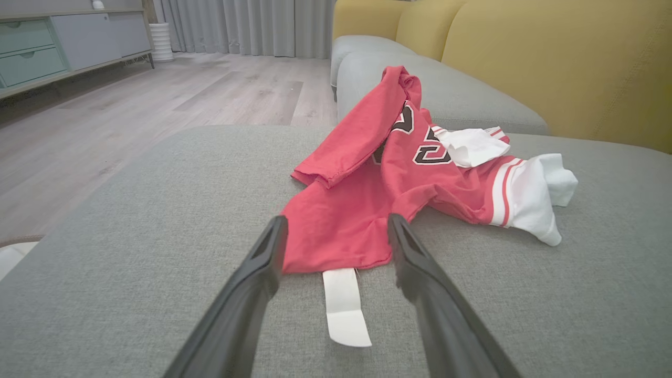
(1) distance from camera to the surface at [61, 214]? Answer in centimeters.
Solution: Around 78.0 cm.
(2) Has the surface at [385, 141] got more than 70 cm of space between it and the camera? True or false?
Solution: False.
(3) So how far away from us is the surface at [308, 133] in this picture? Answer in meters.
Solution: Around 0.429 m.
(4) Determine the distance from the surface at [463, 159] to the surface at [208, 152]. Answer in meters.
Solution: They're about 0.340 m apart.
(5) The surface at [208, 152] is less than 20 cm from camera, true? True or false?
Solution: False.
